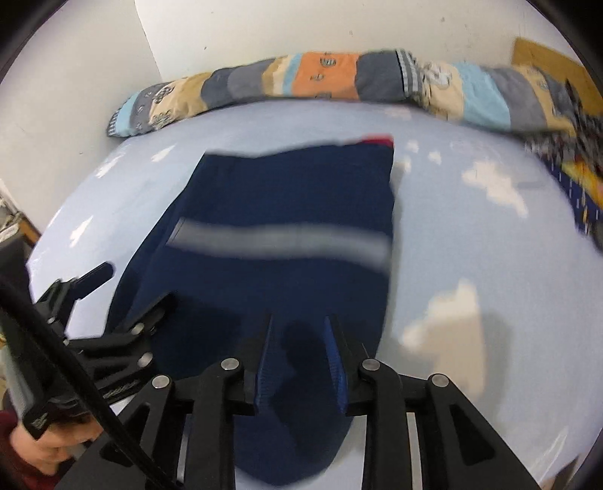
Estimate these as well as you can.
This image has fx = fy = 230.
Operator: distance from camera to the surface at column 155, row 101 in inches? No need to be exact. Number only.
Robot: 24
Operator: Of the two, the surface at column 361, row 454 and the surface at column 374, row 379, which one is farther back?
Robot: surface at column 361, row 454
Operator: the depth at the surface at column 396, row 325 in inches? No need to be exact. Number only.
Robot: 7
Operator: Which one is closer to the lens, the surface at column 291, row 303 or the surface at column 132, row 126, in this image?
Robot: surface at column 291, row 303
